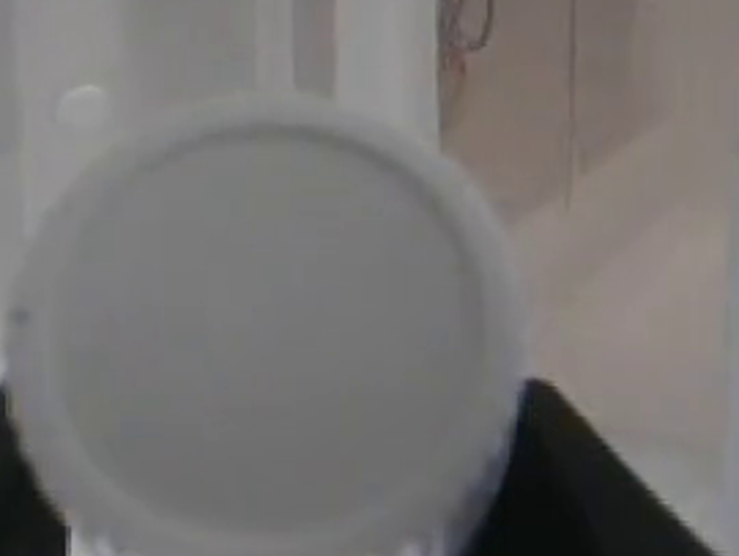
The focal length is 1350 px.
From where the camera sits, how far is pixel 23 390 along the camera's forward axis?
0.320 ft

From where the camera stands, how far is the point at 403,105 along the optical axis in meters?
0.241

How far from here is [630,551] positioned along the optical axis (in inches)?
3.59

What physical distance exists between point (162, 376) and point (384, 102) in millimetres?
146

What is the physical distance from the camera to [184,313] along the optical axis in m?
0.103

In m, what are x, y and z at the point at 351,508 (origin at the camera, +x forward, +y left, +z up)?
(0.100, 0.001, -0.016)

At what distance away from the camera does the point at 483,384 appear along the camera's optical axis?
0.337 ft

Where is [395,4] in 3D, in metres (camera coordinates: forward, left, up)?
(0.237, -0.005, 0.049)

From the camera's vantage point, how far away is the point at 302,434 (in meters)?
0.101

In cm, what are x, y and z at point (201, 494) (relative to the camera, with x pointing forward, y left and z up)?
(9.9, 1.2, -1.5)

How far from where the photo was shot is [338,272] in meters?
0.105

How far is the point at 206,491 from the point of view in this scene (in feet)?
0.324

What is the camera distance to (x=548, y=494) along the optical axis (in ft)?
0.325
